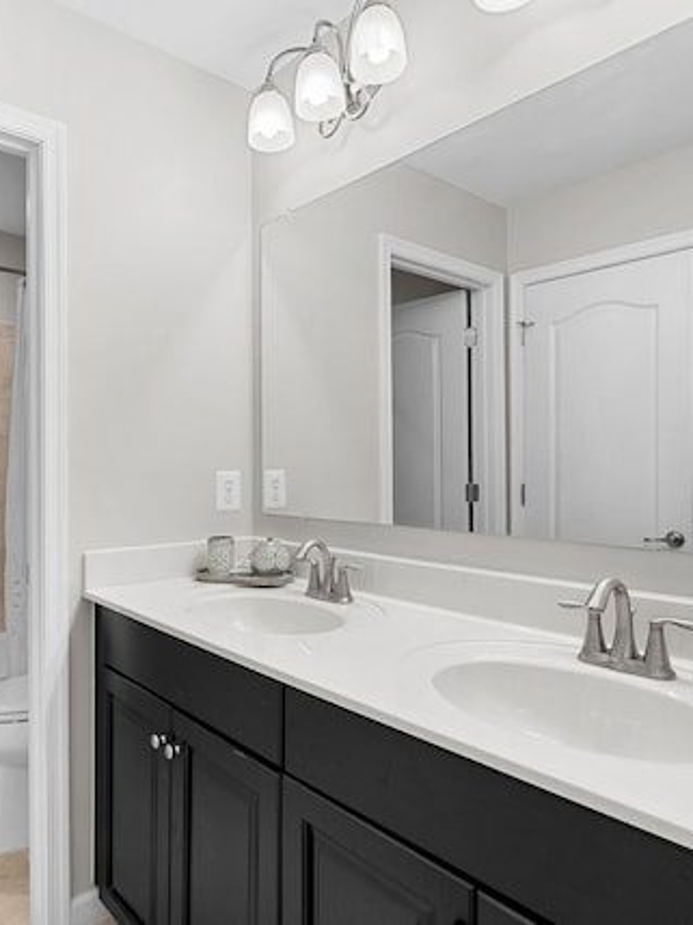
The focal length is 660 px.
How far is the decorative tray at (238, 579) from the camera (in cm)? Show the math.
Edge pixels: (194, 577), (293, 580)
Physical size ≈ 26.7 cm
Size in the image = sqrt((293 - 194)^2 + (580 - 577)^2) = 99 px
Distance = focal length * physical size / size in the image = 660 * 26.7 / 99 = 178.0 cm
